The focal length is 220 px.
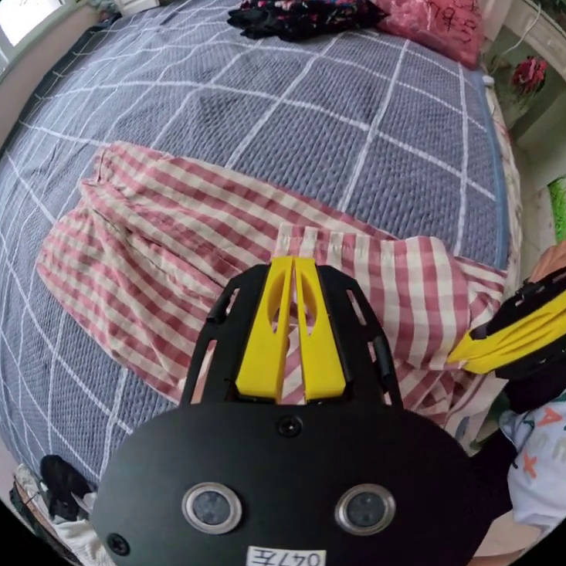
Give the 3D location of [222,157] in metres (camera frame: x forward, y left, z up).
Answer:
(0.249, 0.082, 0.162)

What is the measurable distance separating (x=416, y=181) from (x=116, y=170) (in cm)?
43.6

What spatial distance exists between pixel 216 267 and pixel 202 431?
17.7 centimetres

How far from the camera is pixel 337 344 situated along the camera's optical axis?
77 millimetres

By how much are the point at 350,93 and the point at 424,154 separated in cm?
15.5

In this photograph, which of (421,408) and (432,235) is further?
(432,235)

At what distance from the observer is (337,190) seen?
0.23 m

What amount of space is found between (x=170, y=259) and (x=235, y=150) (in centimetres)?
16.4

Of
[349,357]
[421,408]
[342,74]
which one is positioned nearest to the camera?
[349,357]

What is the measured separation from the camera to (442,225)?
216mm

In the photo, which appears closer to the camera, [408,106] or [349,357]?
[349,357]

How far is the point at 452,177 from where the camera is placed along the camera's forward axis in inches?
8.79

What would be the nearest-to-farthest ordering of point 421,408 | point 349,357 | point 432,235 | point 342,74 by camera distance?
point 349,357 → point 421,408 → point 432,235 → point 342,74

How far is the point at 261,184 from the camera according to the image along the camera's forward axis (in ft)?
0.75

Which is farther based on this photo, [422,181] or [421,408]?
[422,181]

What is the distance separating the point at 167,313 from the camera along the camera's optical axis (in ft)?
0.67

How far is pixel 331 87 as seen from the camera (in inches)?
9.98

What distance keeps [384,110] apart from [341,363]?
0.37 m

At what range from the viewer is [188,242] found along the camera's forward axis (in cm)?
21.1

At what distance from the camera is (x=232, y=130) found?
0.837 ft

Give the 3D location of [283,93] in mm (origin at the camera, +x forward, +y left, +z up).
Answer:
(257, 3, 294)

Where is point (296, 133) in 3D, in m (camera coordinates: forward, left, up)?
(0.246, -0.016, 0.199)

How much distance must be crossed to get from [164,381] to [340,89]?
471 mm
